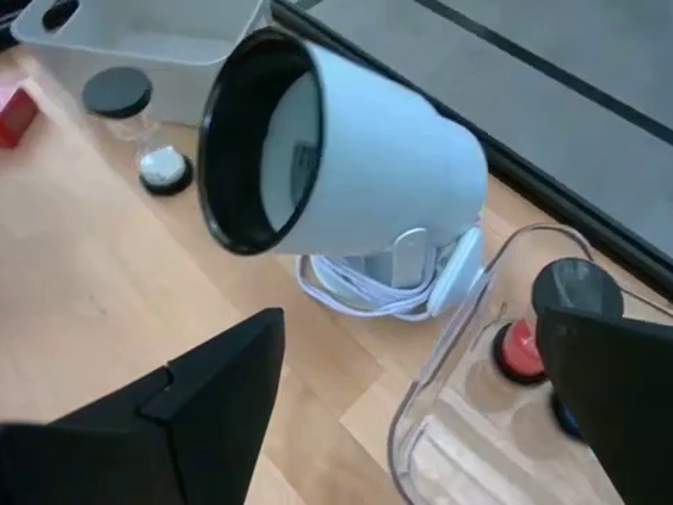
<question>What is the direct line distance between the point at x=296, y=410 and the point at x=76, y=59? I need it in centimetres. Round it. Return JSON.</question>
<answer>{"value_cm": 35}</answer>
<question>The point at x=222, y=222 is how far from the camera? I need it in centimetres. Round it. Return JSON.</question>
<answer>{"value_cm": 25}</answer>
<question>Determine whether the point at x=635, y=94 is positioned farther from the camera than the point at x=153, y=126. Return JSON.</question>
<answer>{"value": true}</answer>
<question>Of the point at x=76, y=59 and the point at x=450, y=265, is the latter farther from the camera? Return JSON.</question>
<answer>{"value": false}</answer>
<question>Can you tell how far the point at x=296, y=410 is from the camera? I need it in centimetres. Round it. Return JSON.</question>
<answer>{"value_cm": 31}</answer>
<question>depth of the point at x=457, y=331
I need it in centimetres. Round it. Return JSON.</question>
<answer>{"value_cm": 33}</answer>
